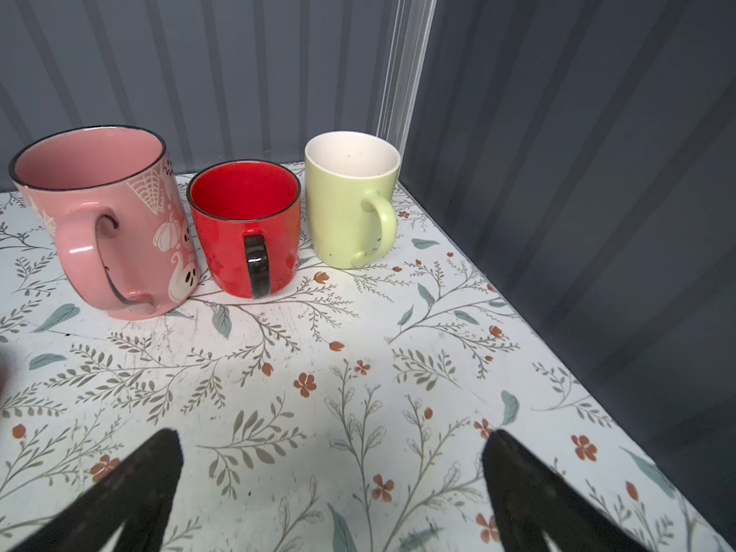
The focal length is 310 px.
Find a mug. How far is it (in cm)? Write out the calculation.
Pixel: (121, 269)
Opposite edges: (54, 239), (181, 203)
Size in pixels = √((181 - 54)² + (239 - 203)²) = 132 px
True size ≈ 8.2 cm
Distance from the camera = focal length · true size / size in pixels = 310 · 8.2 / 132 = 19.3 cm
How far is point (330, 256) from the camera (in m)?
0.304
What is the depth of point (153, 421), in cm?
20.5
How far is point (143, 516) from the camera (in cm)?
7.9
